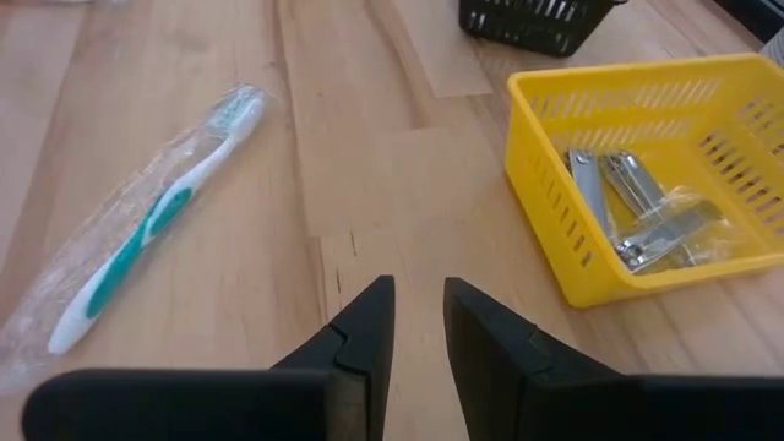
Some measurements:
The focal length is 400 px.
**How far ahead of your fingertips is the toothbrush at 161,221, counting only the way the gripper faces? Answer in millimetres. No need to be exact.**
82 millimetres.

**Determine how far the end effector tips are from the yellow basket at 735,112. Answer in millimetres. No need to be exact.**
235 millimetres.

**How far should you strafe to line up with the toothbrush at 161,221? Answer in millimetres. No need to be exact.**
120 millimetres to the left.

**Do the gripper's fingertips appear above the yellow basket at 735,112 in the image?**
No.

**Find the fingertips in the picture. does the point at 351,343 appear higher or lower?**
Lower.

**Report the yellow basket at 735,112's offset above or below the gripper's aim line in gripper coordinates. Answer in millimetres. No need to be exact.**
36 millimetres up.

